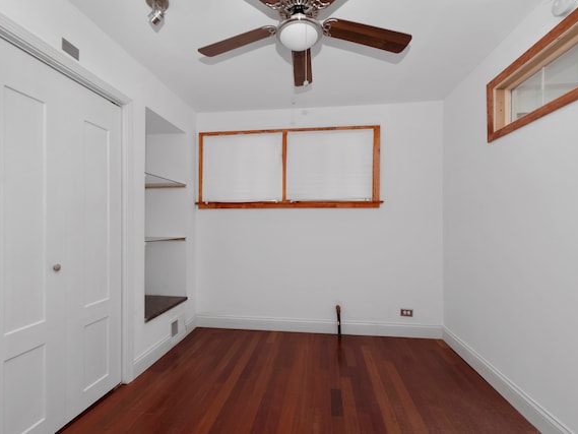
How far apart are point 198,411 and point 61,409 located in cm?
83

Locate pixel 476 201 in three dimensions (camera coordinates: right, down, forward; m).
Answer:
(1.65, -0.13, 2.66)

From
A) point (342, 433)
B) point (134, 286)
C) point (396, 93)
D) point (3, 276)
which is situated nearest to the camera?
point (3, 276)

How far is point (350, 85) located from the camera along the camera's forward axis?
2984 mm

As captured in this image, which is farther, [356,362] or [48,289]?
[356,362]

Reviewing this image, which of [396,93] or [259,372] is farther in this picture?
[396,93]

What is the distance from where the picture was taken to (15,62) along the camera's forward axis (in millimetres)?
1518

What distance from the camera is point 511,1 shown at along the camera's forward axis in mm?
1864

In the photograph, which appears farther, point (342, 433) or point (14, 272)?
point (342, 433)

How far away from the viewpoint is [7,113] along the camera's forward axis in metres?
1.48

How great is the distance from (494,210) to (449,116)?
4.23 ft

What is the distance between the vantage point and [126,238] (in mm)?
2350

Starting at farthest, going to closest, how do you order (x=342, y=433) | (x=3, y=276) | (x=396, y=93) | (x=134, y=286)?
(x=396, y=93)
(x=134, y=286)
(x=342, y=433)
(x=3, y=276)

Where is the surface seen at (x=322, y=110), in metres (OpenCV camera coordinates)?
(0.39, -1.26, 3.53)

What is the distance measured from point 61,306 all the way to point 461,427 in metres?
2.61

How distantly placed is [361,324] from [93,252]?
9.07 feet

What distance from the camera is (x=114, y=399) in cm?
214

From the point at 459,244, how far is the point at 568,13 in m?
1.90

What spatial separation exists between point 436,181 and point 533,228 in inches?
59.1

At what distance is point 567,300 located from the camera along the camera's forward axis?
1.69m

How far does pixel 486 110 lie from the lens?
250cm

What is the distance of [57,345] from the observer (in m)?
1.78

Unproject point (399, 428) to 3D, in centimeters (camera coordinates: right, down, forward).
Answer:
(69, 133, 189)
